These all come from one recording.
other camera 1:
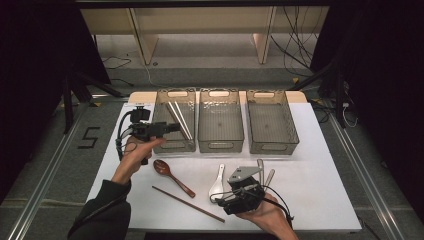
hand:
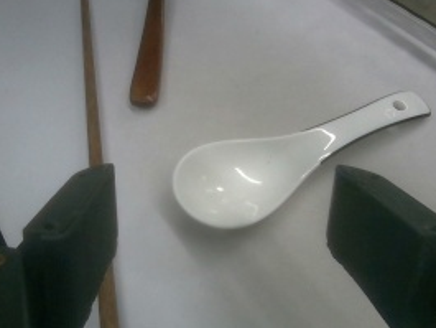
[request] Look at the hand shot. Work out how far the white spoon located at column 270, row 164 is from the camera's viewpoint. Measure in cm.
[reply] 16.7 cm.
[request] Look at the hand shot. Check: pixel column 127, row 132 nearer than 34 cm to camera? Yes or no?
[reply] Yes.
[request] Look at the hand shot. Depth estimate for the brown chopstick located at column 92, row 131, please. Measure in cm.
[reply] 18.9 cm.
